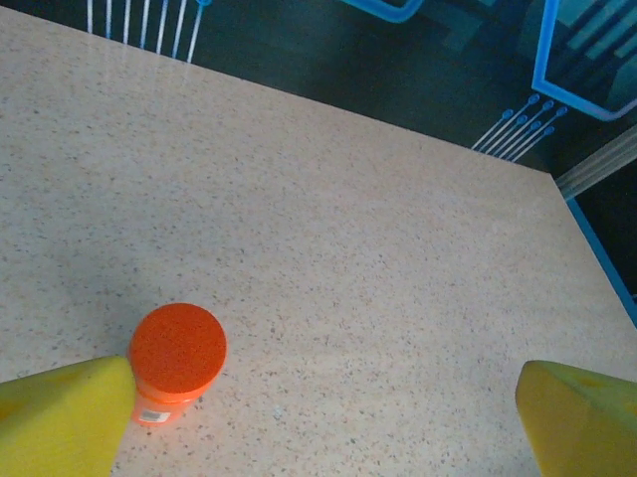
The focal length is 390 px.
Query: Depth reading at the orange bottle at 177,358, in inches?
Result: The orange bottle at 177,358 sits about 8.0 inches away.
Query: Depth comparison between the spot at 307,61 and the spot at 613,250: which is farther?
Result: Farther: the spot at 613,250
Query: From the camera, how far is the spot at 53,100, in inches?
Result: That's 14.8 inches.
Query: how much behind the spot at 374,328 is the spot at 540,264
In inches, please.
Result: 8.1 inches.
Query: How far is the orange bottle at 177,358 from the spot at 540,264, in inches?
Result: 23.3 inches or so.
